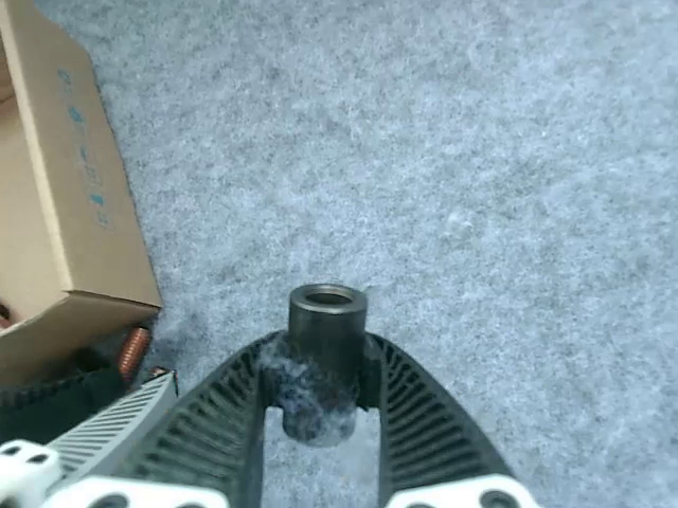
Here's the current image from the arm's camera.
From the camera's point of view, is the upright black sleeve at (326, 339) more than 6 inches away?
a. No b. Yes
a. No
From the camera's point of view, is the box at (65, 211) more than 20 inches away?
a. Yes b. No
b. No
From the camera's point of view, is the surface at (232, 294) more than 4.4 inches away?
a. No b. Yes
b. Yes
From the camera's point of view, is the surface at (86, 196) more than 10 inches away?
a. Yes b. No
b. No
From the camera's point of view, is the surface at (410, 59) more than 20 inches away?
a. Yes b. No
b. No
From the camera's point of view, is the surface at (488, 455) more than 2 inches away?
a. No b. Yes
b. Yes
